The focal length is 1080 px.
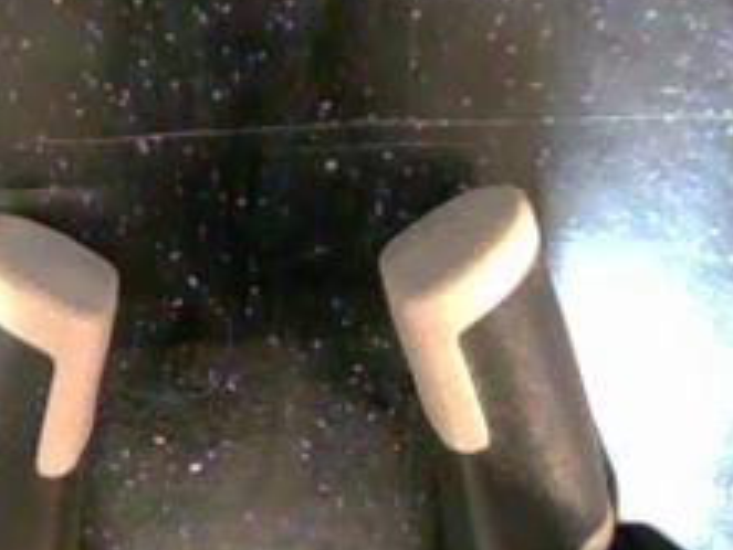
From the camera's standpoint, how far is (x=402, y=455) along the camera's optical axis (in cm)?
9.7

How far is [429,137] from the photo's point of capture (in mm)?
87

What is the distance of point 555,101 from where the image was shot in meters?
0.088

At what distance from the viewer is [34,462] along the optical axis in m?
0.080

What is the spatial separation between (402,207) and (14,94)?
32 mm

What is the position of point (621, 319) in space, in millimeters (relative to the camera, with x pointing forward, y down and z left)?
(95, 4, -21)

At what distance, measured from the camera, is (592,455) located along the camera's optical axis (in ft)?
0.284

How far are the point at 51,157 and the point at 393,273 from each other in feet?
0.094

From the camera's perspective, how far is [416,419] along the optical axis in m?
0.096

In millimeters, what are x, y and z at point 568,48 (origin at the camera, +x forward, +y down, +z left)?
(87, -18, -16)

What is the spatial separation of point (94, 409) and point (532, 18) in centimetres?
4.8

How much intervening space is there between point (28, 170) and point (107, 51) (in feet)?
0.038

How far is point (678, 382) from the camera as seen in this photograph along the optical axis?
98mm

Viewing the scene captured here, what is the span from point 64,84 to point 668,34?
0.157 feet

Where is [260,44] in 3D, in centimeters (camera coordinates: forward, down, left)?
(8.3, -1.8, 0.8)

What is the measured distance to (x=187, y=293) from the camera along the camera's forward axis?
89mm

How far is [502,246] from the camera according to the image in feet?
0.266

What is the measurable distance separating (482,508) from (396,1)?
40 millimetres
